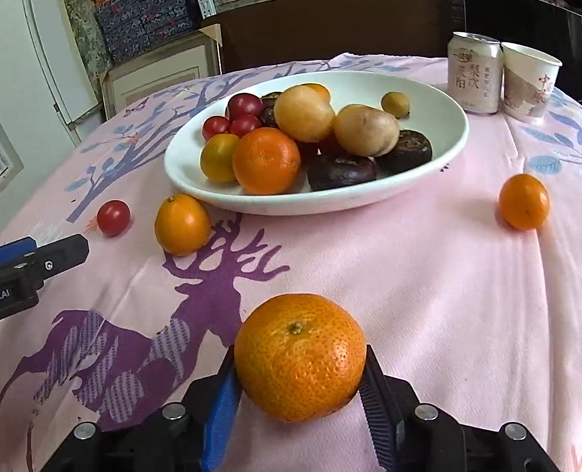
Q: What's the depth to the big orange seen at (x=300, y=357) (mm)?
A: About 87 mm
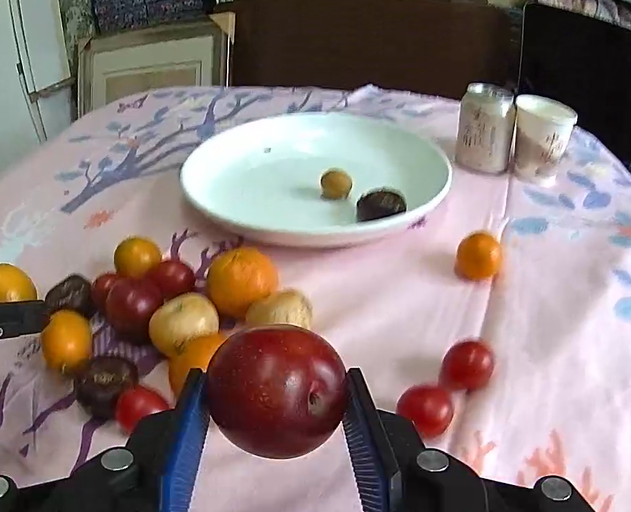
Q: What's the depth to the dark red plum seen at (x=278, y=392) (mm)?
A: About 100 mm
